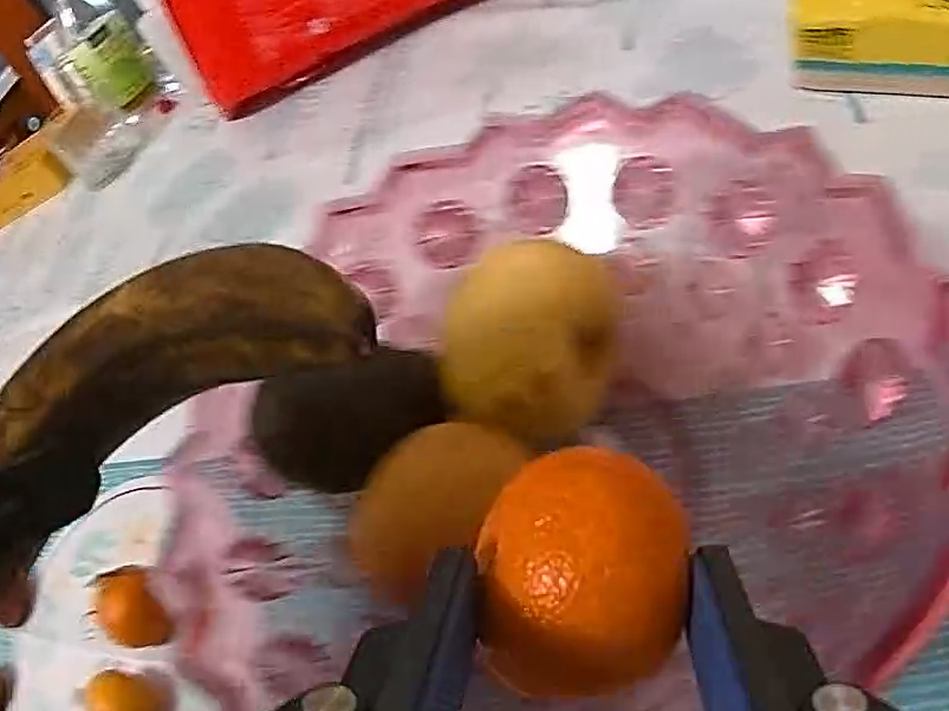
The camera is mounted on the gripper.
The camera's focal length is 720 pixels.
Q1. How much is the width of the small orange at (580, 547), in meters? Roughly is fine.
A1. Roughly 0.03m

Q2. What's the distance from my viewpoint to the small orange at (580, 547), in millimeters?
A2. Roughly 108mm

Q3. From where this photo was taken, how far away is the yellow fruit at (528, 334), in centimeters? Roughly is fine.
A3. Roughly 23cm

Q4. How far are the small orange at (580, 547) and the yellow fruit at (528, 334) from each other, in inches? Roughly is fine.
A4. Roughly 5in

